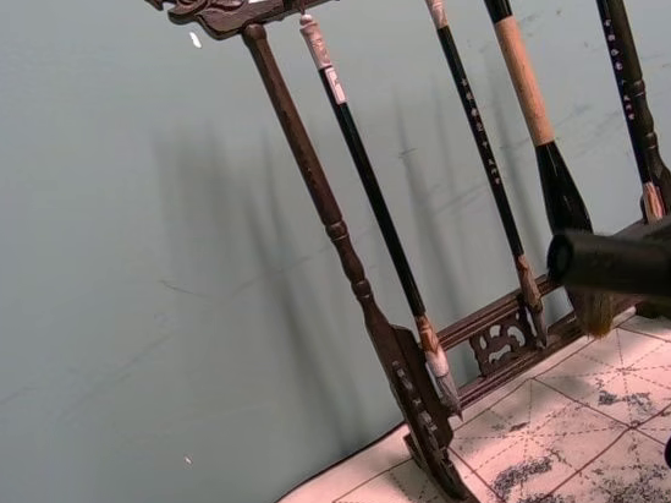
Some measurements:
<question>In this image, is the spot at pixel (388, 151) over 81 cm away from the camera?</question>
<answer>No.</answer>
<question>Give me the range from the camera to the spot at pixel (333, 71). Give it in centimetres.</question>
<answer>26.5 cm.</answer>
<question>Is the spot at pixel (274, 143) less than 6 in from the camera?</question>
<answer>No.</answer>
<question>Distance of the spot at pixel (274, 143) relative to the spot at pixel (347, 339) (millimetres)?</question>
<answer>173 mm.</answer>
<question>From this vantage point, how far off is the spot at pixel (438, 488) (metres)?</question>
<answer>0.266 m.</answer>
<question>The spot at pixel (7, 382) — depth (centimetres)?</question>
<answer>34.3 cm.</answer>
